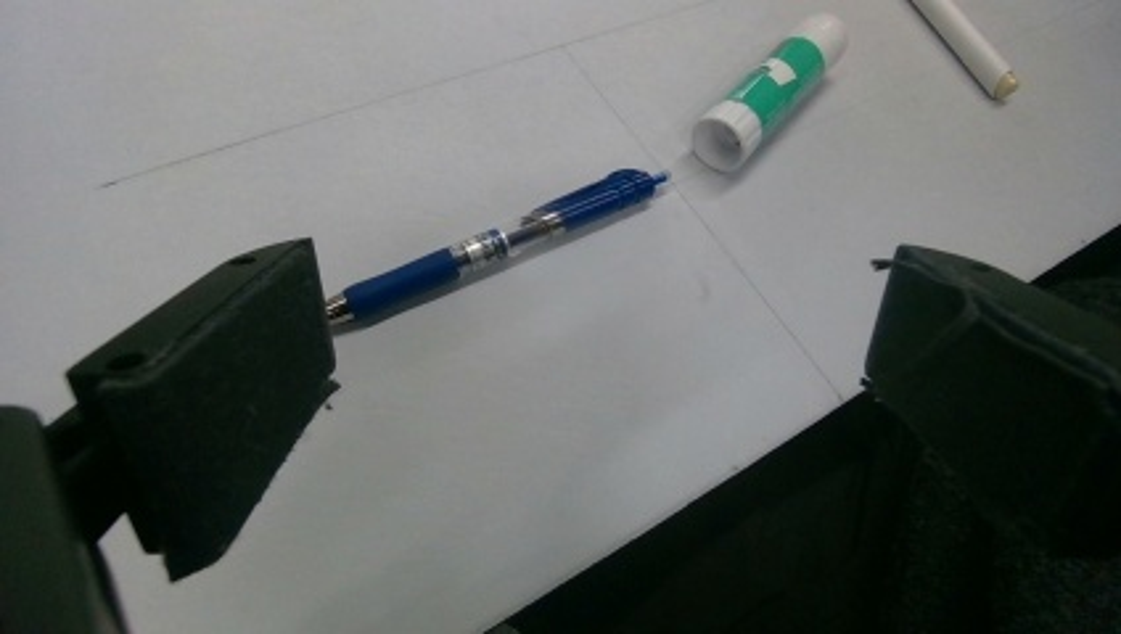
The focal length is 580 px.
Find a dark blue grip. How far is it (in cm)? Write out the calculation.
Position in the image: (376, 297)
Opposite edges: (350, 305), (456, 263)
Apparent size = √((456 - 350)² + (305 - 263)²) = 114 px
Real size ≈ 3.8 cm
Distance = focal length · real size / apparent size = 580 · 3.8 / 114 = 19.3 cm
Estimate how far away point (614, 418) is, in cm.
19.1
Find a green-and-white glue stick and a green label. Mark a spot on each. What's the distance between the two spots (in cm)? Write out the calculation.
Green-and-white glue stick: at (744, 117), depth ≈ 22.8 cm
Green label: at (773, 88), depth ≈ 23.7 cm
Gap across the image ≈ 2.2 cm
Depth gap = 23.7 - 22.8 = 0.9 cm
Straight-line distance = √(gap across the image² + depth gap²) = √(2.2² + 0.9²) = 2.4 cm
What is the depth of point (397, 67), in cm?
25.2
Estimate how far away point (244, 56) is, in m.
0.24
